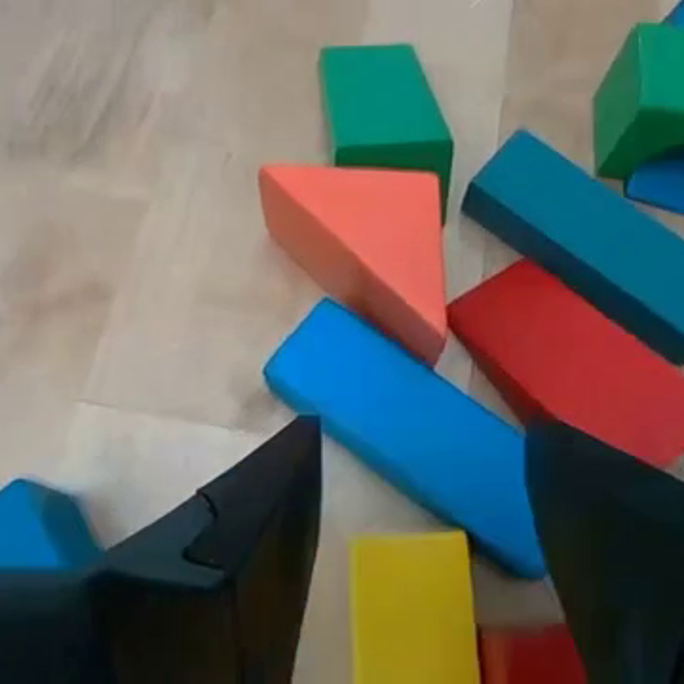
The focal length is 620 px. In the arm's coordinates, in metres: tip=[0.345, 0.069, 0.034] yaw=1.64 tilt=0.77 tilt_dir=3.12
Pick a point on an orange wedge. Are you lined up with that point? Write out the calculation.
Orange wedge: at (361, 225)
Where the gripper would land if lowered vertically: (404, 483)
Gap right in the picture ≈ -0.010 m
Gap up in the picture ≈ 0.054 m
Picture right, in the arm's axes = (cos(yaw), sin(yaw)) = (cos(1.64), sin(1.64)) = (-0.069, 0.998)
Picture up, in the arm's axes = (-sin(yaw), cos(yaw)) = (-0.998, -0.069)
Move = gap right * picture right + gap up * picture up = -0.010 * (-0.069, 0.998) + 0.054 * (-0.998, -0.069) = (-0.053, -0.014) m
New position = tip + move = (0.345, 0.069) + (-0.053, -0.014) = (0.292, 0.055) m
Distance to move = sqrt((-0.053)^2 + (-0.014)^2) = 0.055 m
Lined up (within 0.02 m)? 0.055 >= 0.02, so no
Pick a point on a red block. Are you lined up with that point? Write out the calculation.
Red block: at (586, 365)
Where the gripper would land if lowered vertically: (404, 483)
Gap right in the picture ≈ 0.043 m
Gap up in the picture ≈ 0.027 m
Picture right, in the arm's axes = (cos(yaw), sin(yaw)) = (cos(1.64), sin(1.64)) = (-0.069, 0.998)
Picture up, in the arm's axes = (-sin(yaw), cos(yaw)) = (-0.998, -0.069)
Move = gap right * picture right + gap up * picture up = 0.043 * (-0.069, 0.998) + 0.027 * (-0.998, -0.069) = (-0.030, 0.041) m
New position = tip + move = (0.345, 0.069) + (-0.030, 0.041) = (0.315, 0.110) m
Distance to move = sqrt((-0.030)^2 + 0.041^2) = 0.051 m
Lined up (within 0.02 m)? 0.051 >= 0.02, so no
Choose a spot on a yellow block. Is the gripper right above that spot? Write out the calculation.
Yellow block: at (415, 607)
Where the gripper would land if lowered vertically: (404, 483)
Gap right in the picture ≈ 0.001 m
Gap up in the picture ≈ -0.024 m
Picture right, in the arm's axes = (cos(yaw), sin(yaw)) = (cos(1.64), sin(1.64)) = (-0.069, 0.998)
Picture up, in the arm's axes = (-sin(yaw), cos(yaw)) = (-0.998, -0.069)
Move = gap right * picture right + gap up * picture up = 0.001 * (-0.069, 0.998) + (-0.024) * (-0.998, -0.069) = (0.024, 0.003) m
New position = tip + move = (0.345, 0.069) + (0.024, 0.003) = (0.369, 0.072) m
Distance to move = sqrt(0.024^2 + 0.003^2) = 0.024 m
Lined up (within 0.02 m)? 0.024 >= 0.02, so no
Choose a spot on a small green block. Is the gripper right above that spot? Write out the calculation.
Small green block: at (390, 109)
Where the gripper would land if lowered vertically: (404, 483)
Gap right in the picture ≈ -0.002 m
Gap up in the picture ≈ 0.096 m
Picture right, in the arm's axes = (cos(yaw), sin(yaw)) = (cos(1.64), sin(1.64)) = (-0.069, 0.998)
Picture up, in the arm's axes = (-sin(yaw), cos(yaw)) = (-0.998, -0.069)
Move = gap right * picture right + gap up * picture up = -0.002 * (-0.069, 0.998) + 0.096 * (-0.998, -0.069) = (-0.096, -0.009) m
New position = tip + move = (0.345, 0.069) + (-0.096, -0.009) = (0.249, 0.060) m
Distance to move = sqrt((-0.096)^2 + (-0.009)^2) = 0.096 m
Lined up (within 0.02 m)? 0.096 >= 0.02, so no
